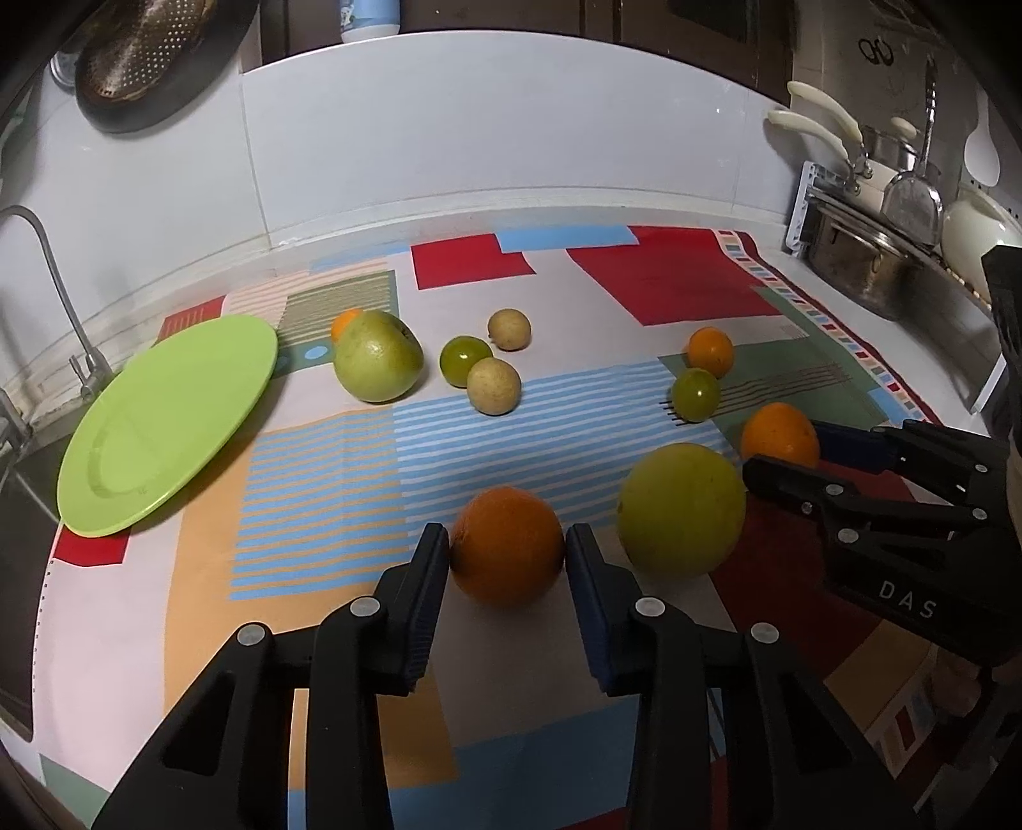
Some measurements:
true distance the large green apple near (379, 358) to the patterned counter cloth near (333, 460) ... 56 mm.
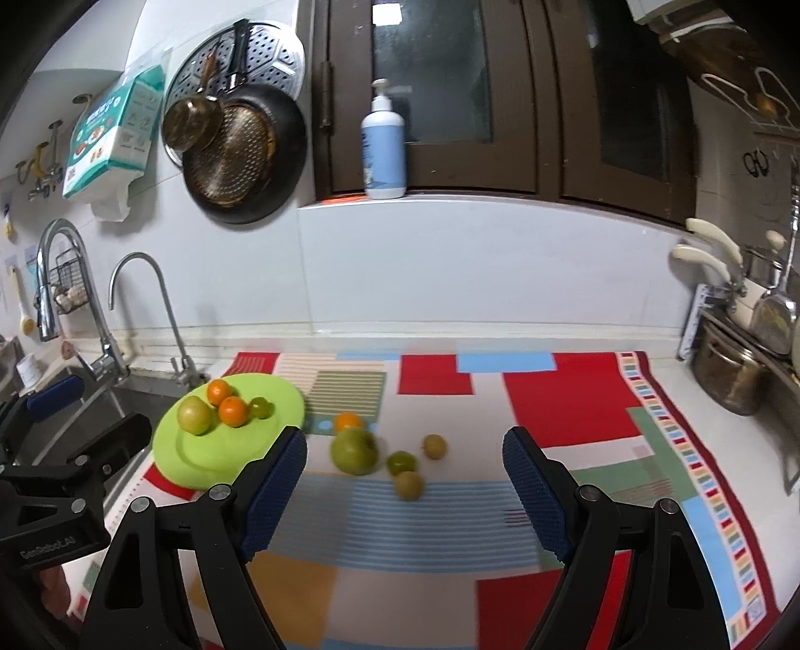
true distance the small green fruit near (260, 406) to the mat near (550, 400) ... 384 mm.
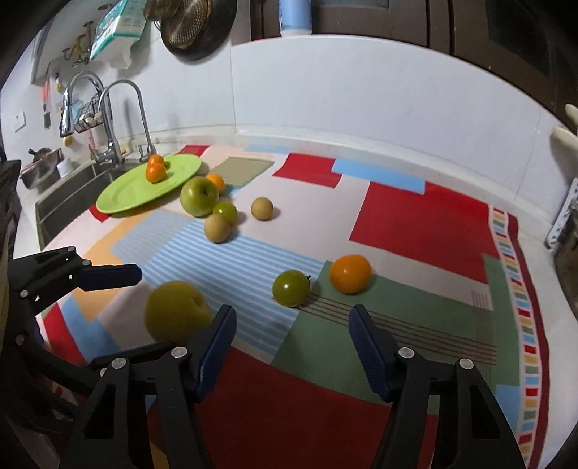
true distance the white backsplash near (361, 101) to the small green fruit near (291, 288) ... 326 mm.
